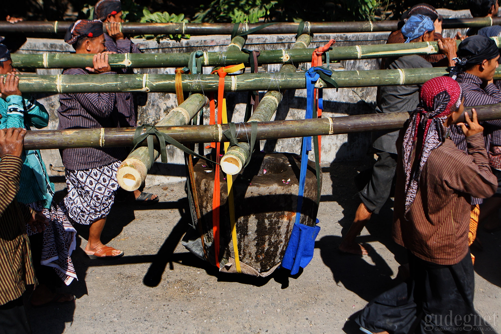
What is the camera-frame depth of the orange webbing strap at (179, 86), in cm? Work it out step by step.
Edge pixels: (178, 68), (179, 105)
Actual span across the view ≈ 24.7 cm
Span in pixels = sqrt((179 - 178)^2 + (105 - 68)^2) = 37 px
Focal length ≈ 360 px
Distance = focal length * actual span / span in pixels = 360 * 24.7 / 37 = 240.3 cm
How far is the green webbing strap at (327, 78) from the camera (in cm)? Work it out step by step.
Edge pixels: (313, 67), (338, 87)
Actual span across the view ≈ 21.3 cm
Span in pixels = sqrt((338 - 313)^2 + (87 - 67)^2) = 32 px
Distance = focal length * actual span / span in pixels = 360 * 21.3 / 32 = 239.6 cm
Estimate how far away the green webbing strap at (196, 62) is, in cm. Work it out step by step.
Edge pixels: (196, 50), (194, 74)
Actual span across the view ≈ 17.6 cm
Span in pixels = sqrt((196 - 194)^2 + (74 - 50)^2) = 24 px
Distance = focal length * actual span / span in pixels = 360 * 17.6 / 24 = 264.0 cm
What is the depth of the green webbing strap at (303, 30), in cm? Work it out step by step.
Edge pixels: (309, 22), (296, 39)
Actual span across the view ≈ 23.4 cm
Span in pixels = sqrt((309 - 296)^2 + (39 - 22)^2) = 21 px
Distance = focal length * actual span / span in pixels = 360 * 23.4 / 21 = 401.1 cm
